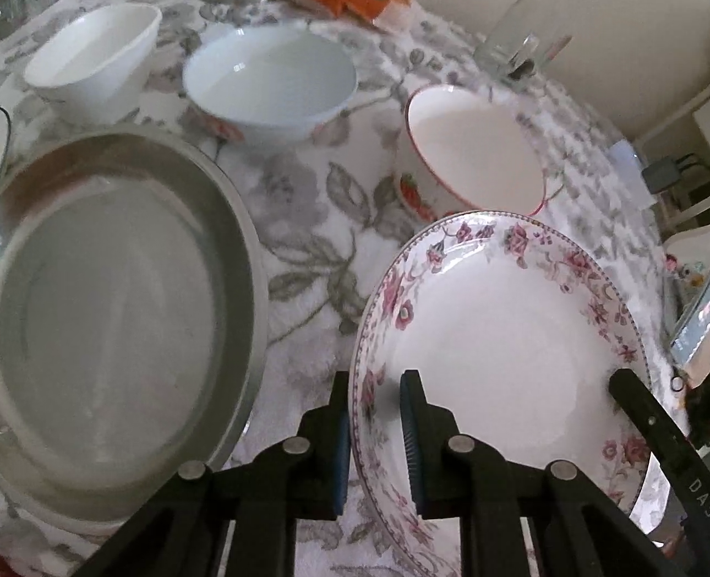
> Tell me how far into the scene the pale bowl near (269, 75) sits, measured from the camera. (in inches) Roughly is fine. Digits only.
8
> Point to a round steel plate.
(99, 301)
> Range to the spot at pixel (92, 325) in inches? Roughly is fine. Digits only.
6
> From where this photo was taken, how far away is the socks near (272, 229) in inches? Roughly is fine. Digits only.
no socks visible
